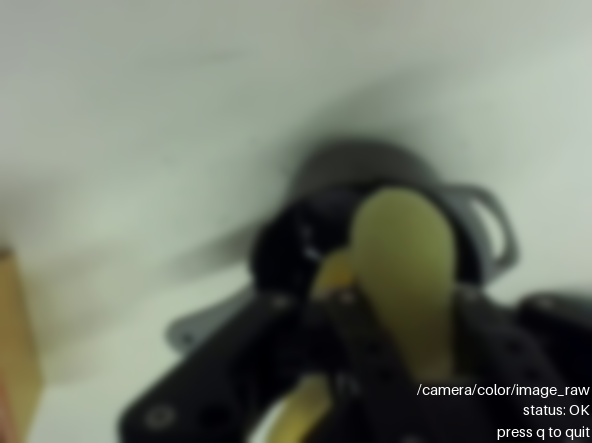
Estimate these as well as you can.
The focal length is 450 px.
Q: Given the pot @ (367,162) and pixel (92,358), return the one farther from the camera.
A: pixel (92,358)
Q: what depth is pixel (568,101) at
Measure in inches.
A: 10.3
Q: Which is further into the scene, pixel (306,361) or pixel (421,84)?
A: pixel (421,84)
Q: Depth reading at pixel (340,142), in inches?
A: 11.1
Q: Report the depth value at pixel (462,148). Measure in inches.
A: 10.9
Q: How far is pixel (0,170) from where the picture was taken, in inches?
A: 12.2
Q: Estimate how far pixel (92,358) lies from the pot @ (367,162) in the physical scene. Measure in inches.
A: 11.6
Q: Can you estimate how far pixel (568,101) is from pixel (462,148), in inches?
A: 2.5
